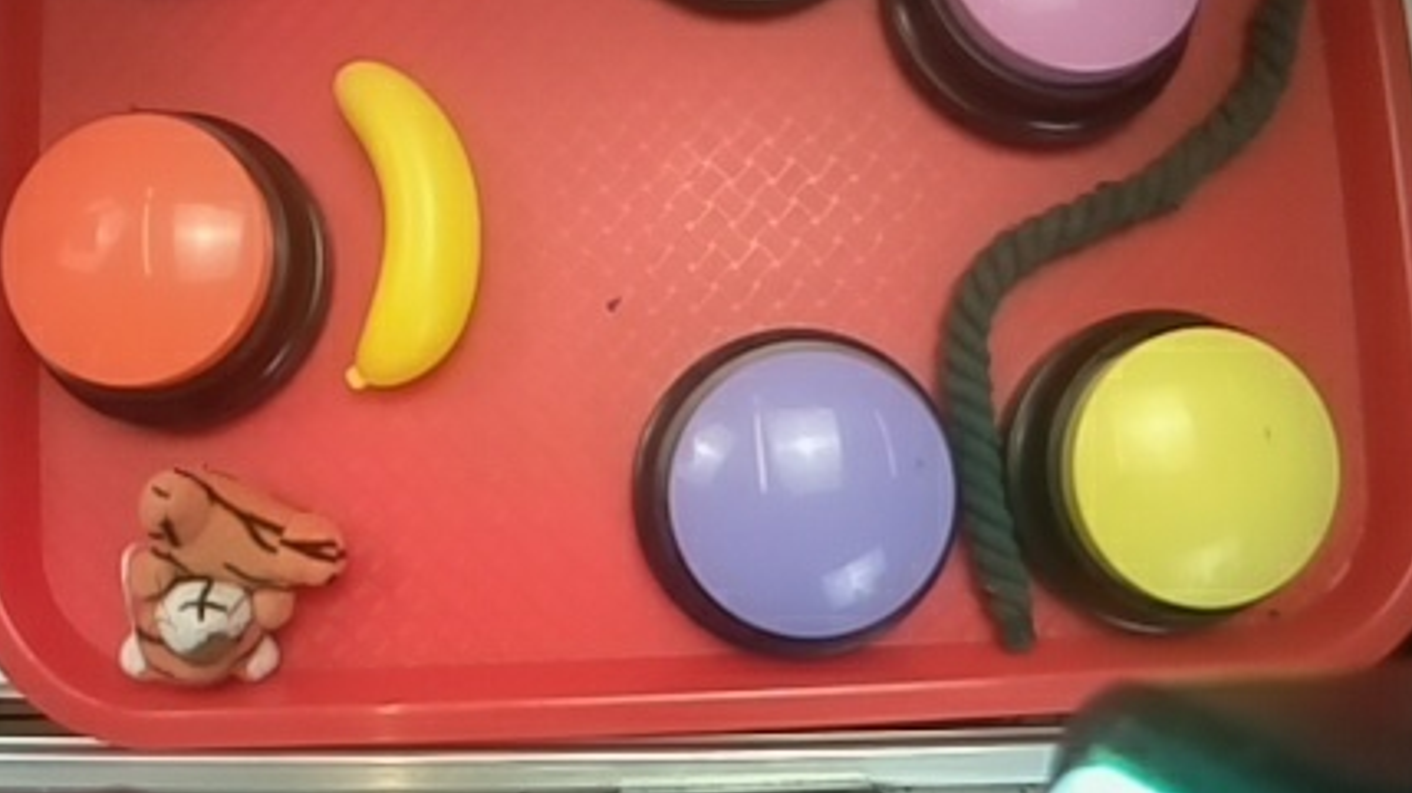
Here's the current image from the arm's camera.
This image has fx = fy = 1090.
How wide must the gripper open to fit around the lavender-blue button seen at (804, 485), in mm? 81 mm
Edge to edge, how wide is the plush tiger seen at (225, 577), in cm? 4.6 cm
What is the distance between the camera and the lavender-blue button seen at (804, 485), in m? 0.268 m
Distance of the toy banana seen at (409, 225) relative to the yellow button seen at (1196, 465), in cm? 21.1 cm
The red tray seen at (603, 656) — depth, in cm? 29.3 cm
